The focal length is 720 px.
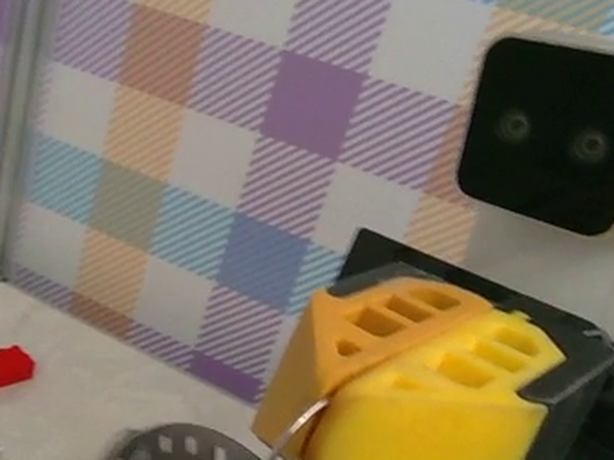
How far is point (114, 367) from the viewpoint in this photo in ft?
2.327

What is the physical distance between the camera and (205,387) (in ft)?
2.408

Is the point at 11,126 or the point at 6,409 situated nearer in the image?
the point at 6,409

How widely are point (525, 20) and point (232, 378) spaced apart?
47.3 centimetres

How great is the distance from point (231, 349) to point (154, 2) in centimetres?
39.1

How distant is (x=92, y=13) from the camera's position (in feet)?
2.569

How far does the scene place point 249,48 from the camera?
2.437ft

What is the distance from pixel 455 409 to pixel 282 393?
0.031 m

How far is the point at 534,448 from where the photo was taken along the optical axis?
130 millimetres

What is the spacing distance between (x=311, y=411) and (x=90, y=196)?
0.766 m

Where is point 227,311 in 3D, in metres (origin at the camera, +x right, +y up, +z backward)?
(-0.092, -0.093, -0.810)

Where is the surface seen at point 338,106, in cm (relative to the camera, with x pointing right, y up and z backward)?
(2.9, 12.1, -72.9)

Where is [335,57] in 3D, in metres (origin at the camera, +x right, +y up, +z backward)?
(0.025, 0.167, -0.720)

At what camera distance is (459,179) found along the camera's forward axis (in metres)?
0.190

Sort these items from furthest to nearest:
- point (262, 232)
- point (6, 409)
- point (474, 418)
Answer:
point (262, 232) → point (6, 409) → point (474, 418)

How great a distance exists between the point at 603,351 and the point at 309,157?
603 millimetres

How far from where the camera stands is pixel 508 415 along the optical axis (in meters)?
0.124

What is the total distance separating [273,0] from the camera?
28.55 inches

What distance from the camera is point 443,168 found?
71.1 centimetres

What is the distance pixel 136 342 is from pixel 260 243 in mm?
212

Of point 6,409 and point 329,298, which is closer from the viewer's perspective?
point 329,298

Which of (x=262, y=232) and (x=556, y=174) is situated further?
(x=262, y=232)

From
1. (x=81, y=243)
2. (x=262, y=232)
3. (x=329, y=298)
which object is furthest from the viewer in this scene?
(x=81, y=243)
